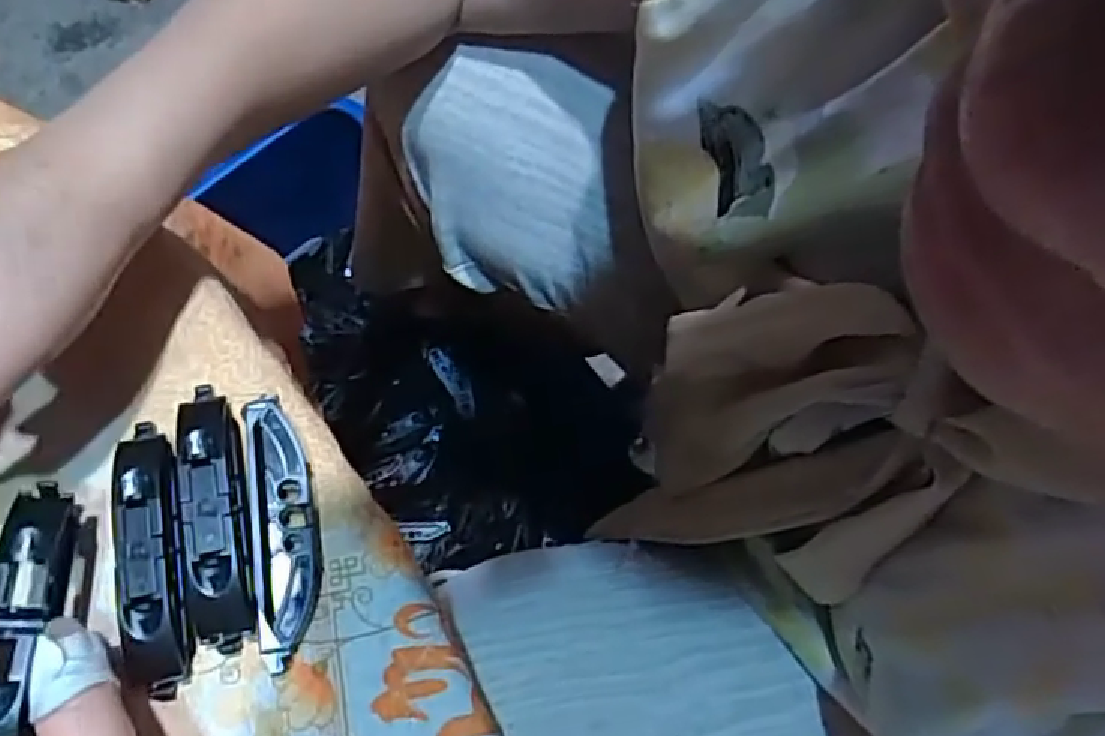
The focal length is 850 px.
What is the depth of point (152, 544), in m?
0.250
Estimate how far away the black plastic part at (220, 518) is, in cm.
26.0
